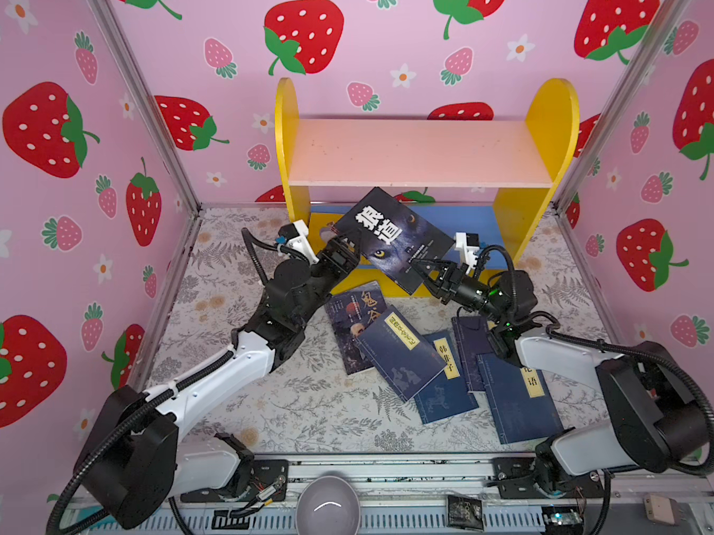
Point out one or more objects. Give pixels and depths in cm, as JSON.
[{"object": "small beige box", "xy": [658, 509], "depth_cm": 70.4}, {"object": "dark portrait cover book", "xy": [350, 312], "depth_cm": 97.8}]
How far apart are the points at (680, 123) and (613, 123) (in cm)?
21.0
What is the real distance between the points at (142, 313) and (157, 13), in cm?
71.6
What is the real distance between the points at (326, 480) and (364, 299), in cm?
41.6
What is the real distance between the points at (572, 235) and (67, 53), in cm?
138.0
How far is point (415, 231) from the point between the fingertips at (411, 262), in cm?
7.1
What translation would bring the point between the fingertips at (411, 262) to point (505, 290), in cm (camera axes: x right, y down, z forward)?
13.9, 4.0, -12.9
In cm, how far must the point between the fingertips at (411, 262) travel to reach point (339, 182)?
21.7
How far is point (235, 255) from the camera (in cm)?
112.1
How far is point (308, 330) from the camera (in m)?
0.964
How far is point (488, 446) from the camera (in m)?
0.798
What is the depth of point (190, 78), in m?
0.956
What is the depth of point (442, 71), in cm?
95.2
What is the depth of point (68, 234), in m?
0.742
